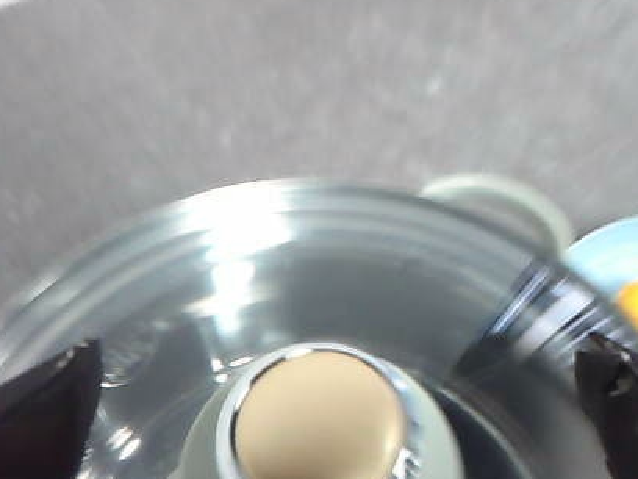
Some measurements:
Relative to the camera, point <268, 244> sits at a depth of 10.6 inches.
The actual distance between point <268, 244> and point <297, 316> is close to 1.2 inches.
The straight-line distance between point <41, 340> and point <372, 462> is 5.3 inches.
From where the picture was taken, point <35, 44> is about 21.5 inches away.
